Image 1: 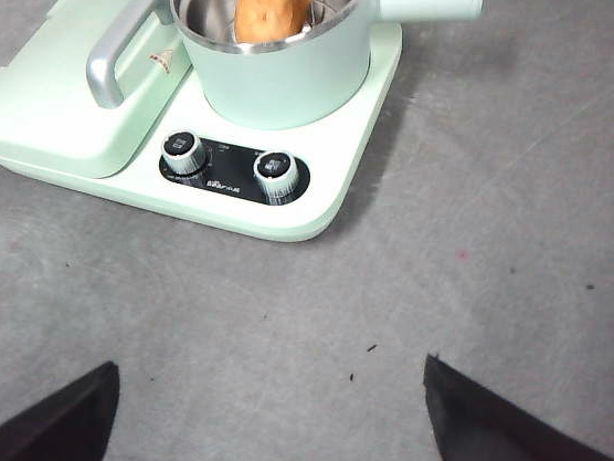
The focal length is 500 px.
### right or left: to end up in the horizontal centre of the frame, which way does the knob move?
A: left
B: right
B

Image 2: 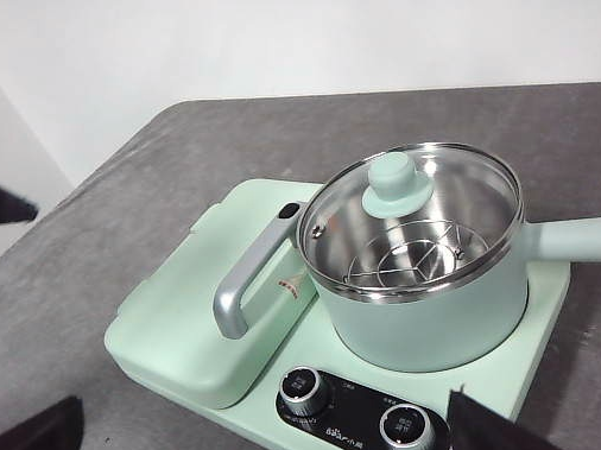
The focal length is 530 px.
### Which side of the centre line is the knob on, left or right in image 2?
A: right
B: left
A

